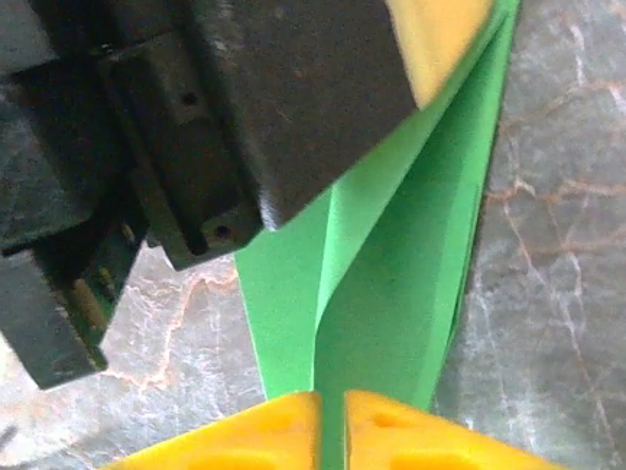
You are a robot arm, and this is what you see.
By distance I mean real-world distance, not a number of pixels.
distance from pixel (96, 178) to pixel (135, 294) is roughly 16.1 centimetres
From the lens, pixel (127, 334) is about 23.8 centimetres away.
In camera coordinates, pixel (135, 294) has a depth of 23.6 centimetres.
Between pixel (184, 191) and pixel (96, 178), the greater distance from the camera belongs to pixel (184, 191).
Judging by eye, pixel (41, 172) is 7.2 centimetres from the camera.
From the lens, pixel (622, 28) is about 10.1 centimetres away.
